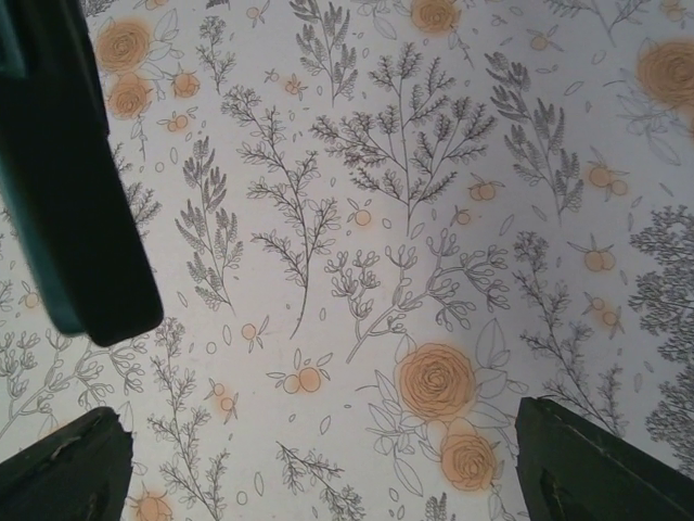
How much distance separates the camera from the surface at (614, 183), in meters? About 0.260 m.
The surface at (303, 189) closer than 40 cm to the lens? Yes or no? Yes.
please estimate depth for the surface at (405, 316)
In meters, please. About 0.251 m.
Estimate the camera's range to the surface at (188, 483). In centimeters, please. About 23.7 cm.
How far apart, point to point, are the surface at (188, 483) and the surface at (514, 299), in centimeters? About 19.6 cm.
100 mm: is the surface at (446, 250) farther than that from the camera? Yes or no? Yes.
